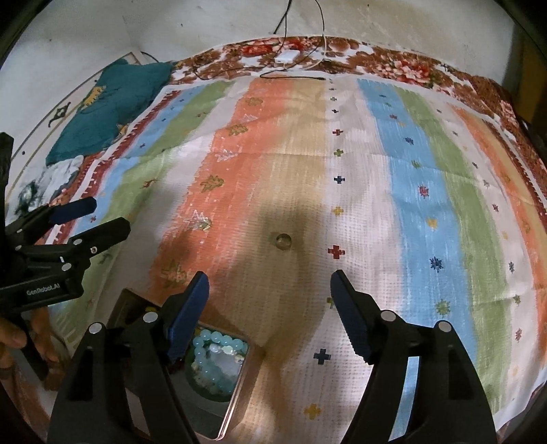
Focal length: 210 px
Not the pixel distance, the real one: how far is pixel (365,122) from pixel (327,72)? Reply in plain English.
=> About 34.5 centimetres.
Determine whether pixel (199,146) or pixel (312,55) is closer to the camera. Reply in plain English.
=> It's pixel (199,146).
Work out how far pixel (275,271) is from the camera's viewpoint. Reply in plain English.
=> It's about 22.9 centimetres away.
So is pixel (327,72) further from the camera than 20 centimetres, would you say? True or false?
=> True.
